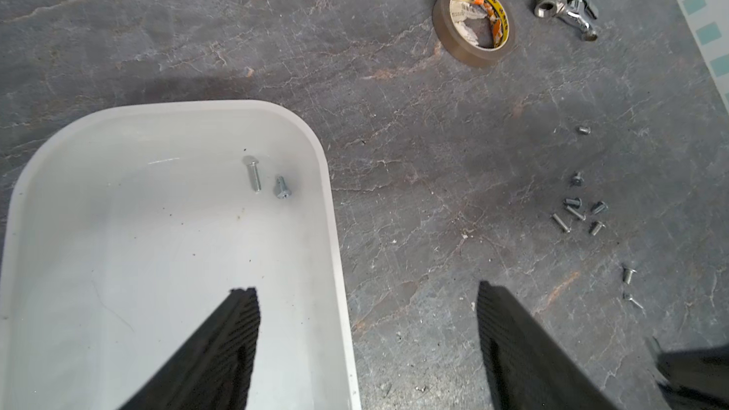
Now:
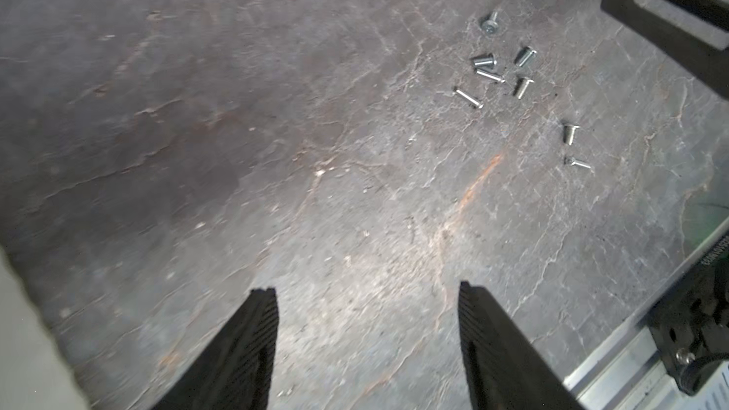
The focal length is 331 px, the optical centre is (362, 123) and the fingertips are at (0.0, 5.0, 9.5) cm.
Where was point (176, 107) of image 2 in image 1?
[397, 165]
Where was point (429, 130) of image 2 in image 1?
[533, 235]
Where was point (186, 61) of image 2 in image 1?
[406, 141]
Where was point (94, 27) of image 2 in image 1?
[369, 108]
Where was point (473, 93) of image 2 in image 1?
[563, 220]
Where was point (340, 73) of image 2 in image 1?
[485, 178]
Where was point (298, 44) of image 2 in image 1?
[465, 152]
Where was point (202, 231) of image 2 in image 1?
[394, 246]
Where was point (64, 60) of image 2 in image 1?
[351, 120]
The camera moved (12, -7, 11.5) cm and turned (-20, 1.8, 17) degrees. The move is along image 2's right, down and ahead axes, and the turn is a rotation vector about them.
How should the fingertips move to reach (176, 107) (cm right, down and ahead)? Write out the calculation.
Match in image 1: (397, 165)
Lens distortion: small
With the camera's turn undone = (397, 165) rotated by (20, -1.8, -17) degrees = (381, 39)
Shift in x = 381 - 176 = 205 px
Pixels from centre = 381 - 362 = 19 px
Depth = (focal length * move right - pixels from centre * move ahead) / shift = (331 * 12 - 19 * 11.5) / 205 = (3972 - 218.5) / 205 = 3753.5 / 205 = 18.3 cm
Right of the camera = (x - centre x) * depth / focal length = (176 - 362) * 18.3 / 331 = -10.3 cm
Down from the camera = (y - centre y) * depth / focal length = (107 - 123) * 18.3 / 331 = -0.9 cm
From the fingertips = (right, down, depth) - fingertips = (-10.3, -0.9, 18.3) - (0.0, 5.0, 9.5) = (-10.3, -5.9, 8.8) cm
Is that point where the fingertips would close? no
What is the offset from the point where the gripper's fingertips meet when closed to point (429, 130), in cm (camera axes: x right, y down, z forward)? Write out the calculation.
Match in image 1: (533, 235)
Lens distortion: small
With the camera's turn undone = (533, 235) rotated by (20, -1.8, -17) degrees = (523, 66)
Shift in x = 523 - 429 = 94 px
Pixels from centre = 523 - 362 = 161 px
Depth = (focal length * move right - pixels from centre * move ahead) / shift = (331 * 12 - 161 * 11.5) / 94 = (3972 - 1851.5) / 94 = 2120.5 / 94 = 22.6 cm
Right of the camera = (x - centre x) * depth / focal length = (429 - 362) * 22.6 / 331 = 4.6 cm
Down from the camera = (y - centre y) * depth / focal length = (130 - 123) * 22.6 / 331 = 0.5 cm
From the fingertips = (right, down, depth) - fingertips = (4.6, 0.5, 22.6) - (0.0, 5.0, 9.5) = (4.6, -4.5, 13.1) cm
Is that point where the fingertips would close? no
